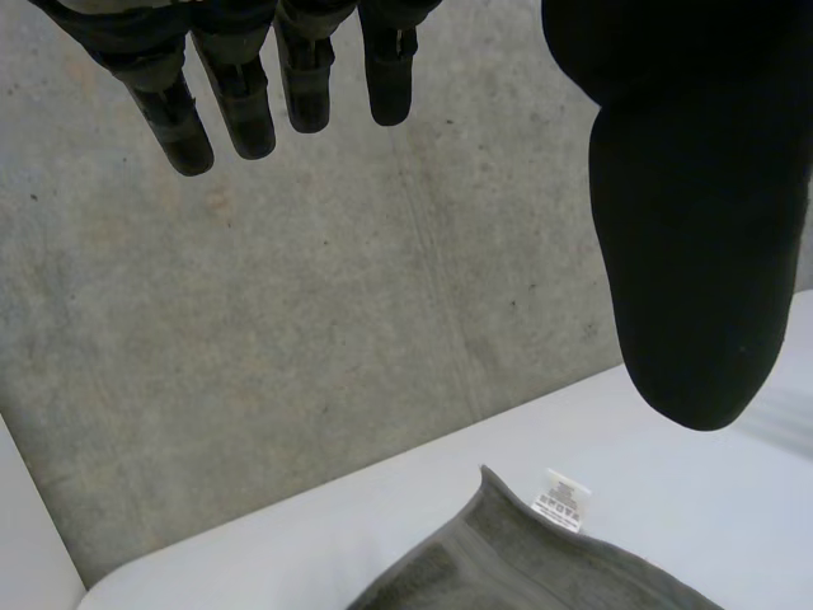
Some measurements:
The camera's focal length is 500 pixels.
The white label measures 5cm across.
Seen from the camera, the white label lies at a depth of 52cm.
